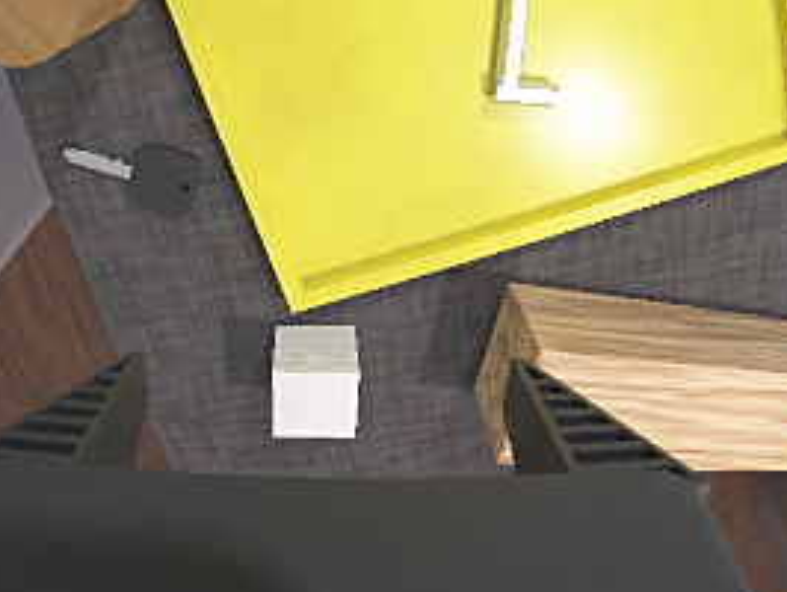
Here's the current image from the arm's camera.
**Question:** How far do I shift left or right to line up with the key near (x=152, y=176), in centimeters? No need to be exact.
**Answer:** 7 left

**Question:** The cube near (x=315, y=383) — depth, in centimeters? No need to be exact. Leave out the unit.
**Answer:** 28

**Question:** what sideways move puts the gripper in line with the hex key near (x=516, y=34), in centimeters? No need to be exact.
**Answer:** 7 right

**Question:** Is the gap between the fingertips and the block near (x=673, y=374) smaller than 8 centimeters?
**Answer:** no

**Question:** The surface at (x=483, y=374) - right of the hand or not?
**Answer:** yes

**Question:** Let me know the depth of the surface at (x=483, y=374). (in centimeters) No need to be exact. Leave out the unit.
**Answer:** 31

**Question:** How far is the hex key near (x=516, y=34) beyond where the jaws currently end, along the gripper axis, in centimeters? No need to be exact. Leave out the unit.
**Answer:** 14

